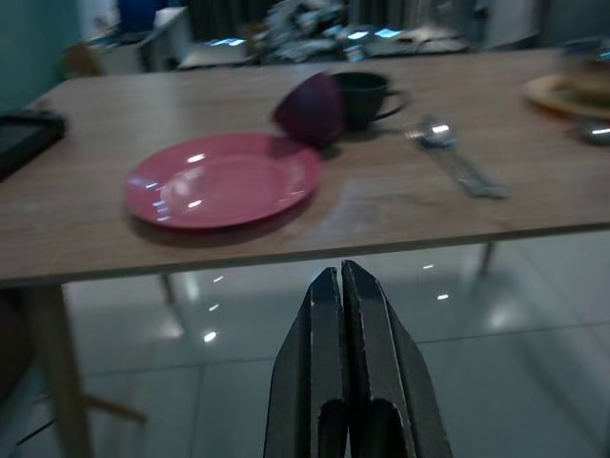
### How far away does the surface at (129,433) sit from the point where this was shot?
920 mm

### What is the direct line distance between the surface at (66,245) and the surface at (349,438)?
392 mm

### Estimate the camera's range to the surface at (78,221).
410 mm

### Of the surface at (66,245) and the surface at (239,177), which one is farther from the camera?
the surface at (239,177)

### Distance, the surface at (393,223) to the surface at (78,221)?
325 mm

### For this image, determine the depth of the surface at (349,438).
68 mm

